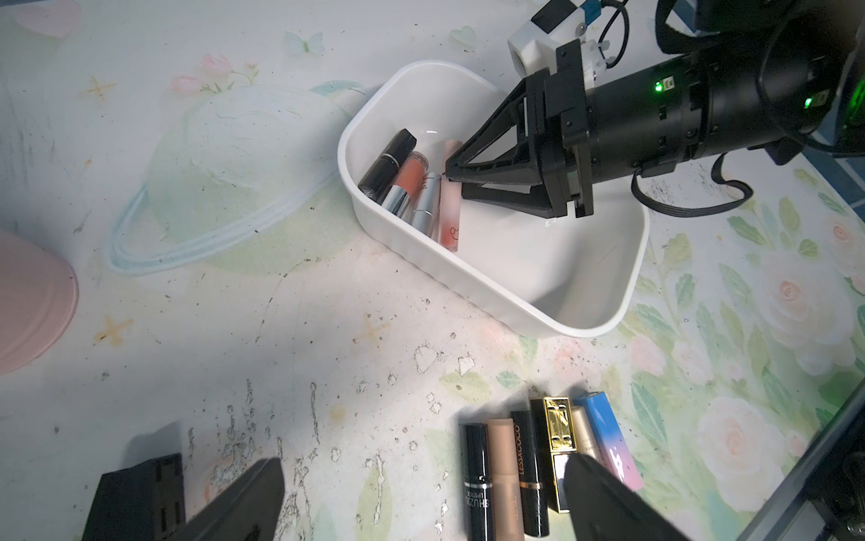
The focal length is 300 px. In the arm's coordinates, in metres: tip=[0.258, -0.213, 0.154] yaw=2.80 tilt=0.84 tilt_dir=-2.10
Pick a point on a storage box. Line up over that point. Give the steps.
Storage box: pixel (566, 262)
Going straight down, the gripper lands at: (385, 430)
Gap right in the picture ≈ 0.177 m
Gap up in the picture ≈ 0.142 m
Picture right, in the arm's axes = (cos(yaw), sin(yaw)) = (cos(2.80), sin(2.80)) = (-0.942, 0.335)
Picture up, in the arm's axes = (-sin(yaw), cos(yaw)) = (-0.335, -0.942)
Move = gap right × picture right + gap up × picture up = 0.177 × (-0.942, 0.335) + 0.142 × (-0.335, -0.942) = (-0.214, -0.074) m
Target = tip + move = (0.258, -0.213) + (-0.214, -0.074) = (0.044, -0.287) m
Length of the move = √((-0.214)² + (-0.074)²) = 0.226 m
Lined up before the move (within 0.02 m)? 0.226 ≥ 0.02, so no
